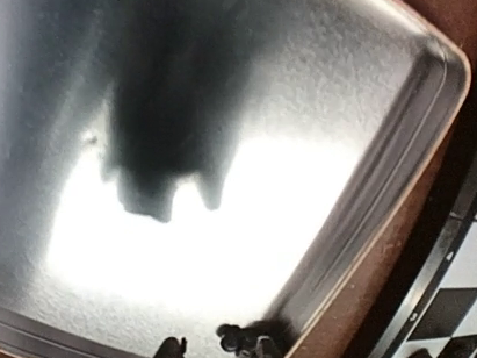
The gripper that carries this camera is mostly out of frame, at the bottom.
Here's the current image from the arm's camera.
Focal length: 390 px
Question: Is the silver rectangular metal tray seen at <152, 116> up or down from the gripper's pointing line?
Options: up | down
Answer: up

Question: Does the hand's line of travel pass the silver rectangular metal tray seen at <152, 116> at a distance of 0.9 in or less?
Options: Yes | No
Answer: No

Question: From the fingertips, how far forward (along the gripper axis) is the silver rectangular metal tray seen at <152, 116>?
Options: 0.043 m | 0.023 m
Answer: 0.043 m

